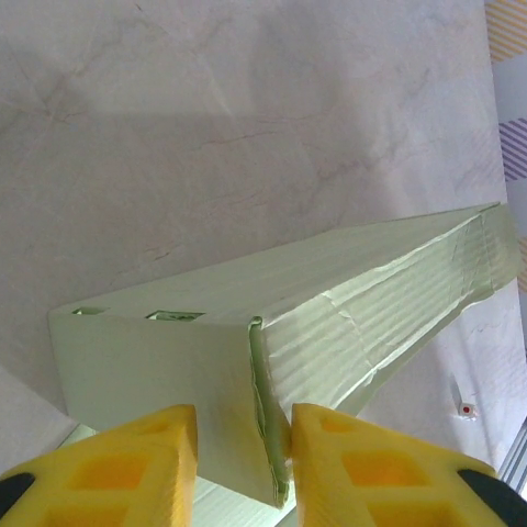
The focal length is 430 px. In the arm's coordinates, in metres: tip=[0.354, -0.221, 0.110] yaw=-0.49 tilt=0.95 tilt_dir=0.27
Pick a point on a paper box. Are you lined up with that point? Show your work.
Paper box: at (309, 321)
Going straight down, the gripper lands at: (242, 428)
Offset right in the picture: about 0.011 m
Offset up in the picture: about 0.023 m
Picture right, in the arm's axes = (cos(yaw), sin(yaw)) = (cos(-0.49), sin(-0.49)) = (0.882, -0.471)
Picture up, in the arm's axes = (-sin(yaw), cos(yaw)) = (0.471, 0.882)
Move = offset right * picture right + offset up * picture up = 0.011 * (0.882, -0.471) + 0.023 * (0.471, 0.882) = (0.021, 0.015) m
Goal = tip + move = (0.354, -0.221) + (0.021, 0.015) = (0.375, -0.206) m
Distance to move = sqrt(0.021^2 + 0.015^2) = 0.026 m
Lined up (within 0.02 m)? 0.026 >= 0.02, so no
